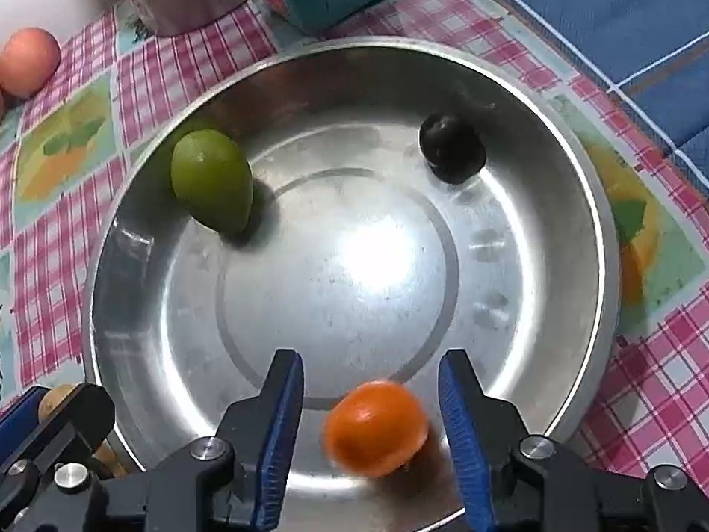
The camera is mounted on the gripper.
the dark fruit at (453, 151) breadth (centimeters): 2.6
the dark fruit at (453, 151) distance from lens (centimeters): 20.0
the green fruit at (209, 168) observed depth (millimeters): 203
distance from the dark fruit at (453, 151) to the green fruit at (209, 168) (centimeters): 11.3
